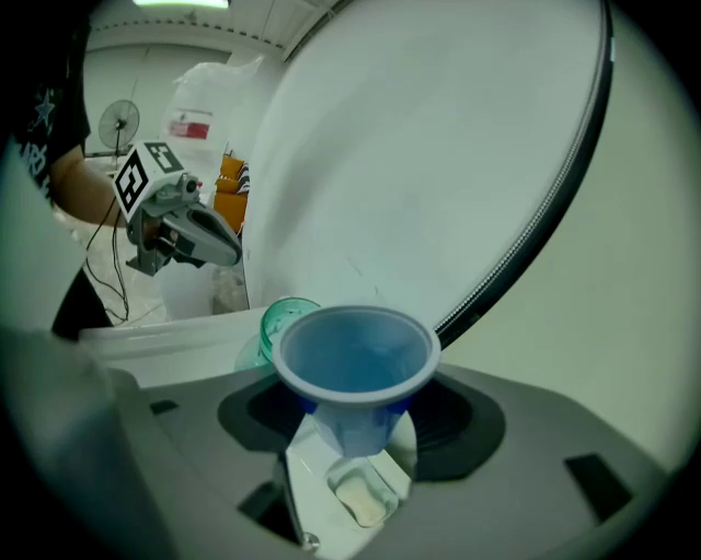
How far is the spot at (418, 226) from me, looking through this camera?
about 0.160 m

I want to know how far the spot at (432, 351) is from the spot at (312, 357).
about 0.068 m

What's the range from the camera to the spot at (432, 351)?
about 0.068 m

